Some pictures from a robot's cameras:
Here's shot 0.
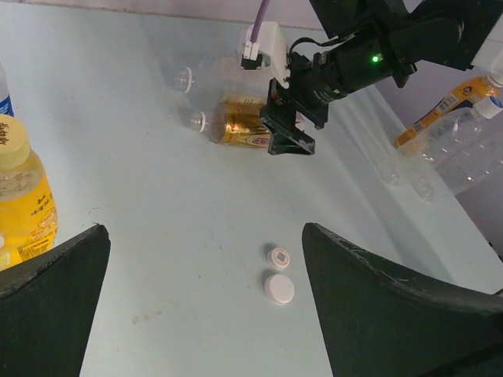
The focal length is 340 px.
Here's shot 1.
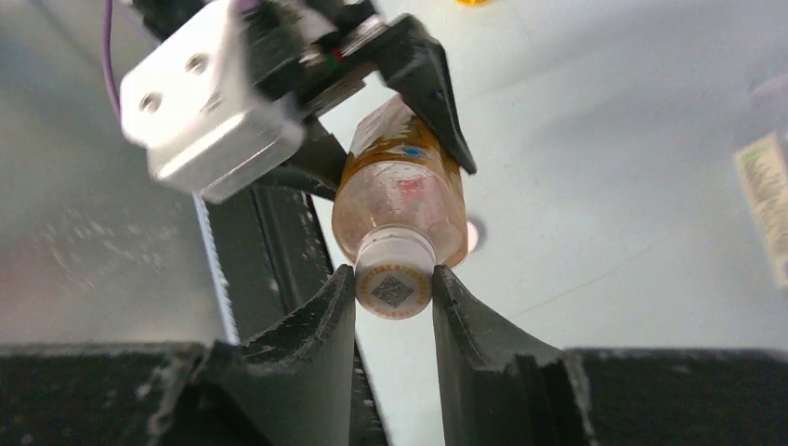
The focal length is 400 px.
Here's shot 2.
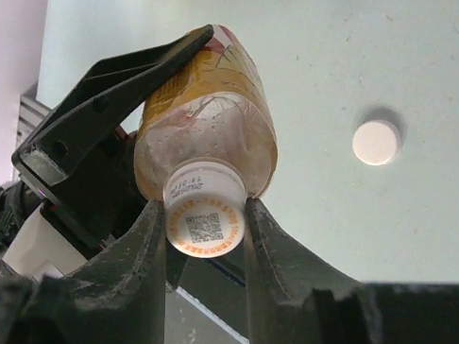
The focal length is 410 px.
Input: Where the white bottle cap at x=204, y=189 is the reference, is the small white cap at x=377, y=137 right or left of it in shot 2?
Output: right
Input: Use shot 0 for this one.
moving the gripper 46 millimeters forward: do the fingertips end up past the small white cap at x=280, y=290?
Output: nope
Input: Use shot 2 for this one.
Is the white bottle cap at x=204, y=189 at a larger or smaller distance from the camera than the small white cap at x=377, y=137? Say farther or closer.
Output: closer
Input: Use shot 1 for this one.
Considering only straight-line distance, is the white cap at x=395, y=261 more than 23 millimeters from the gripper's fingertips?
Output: nope
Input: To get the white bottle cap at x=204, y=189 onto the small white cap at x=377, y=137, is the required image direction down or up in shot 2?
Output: up
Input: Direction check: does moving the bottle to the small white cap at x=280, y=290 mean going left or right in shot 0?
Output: right
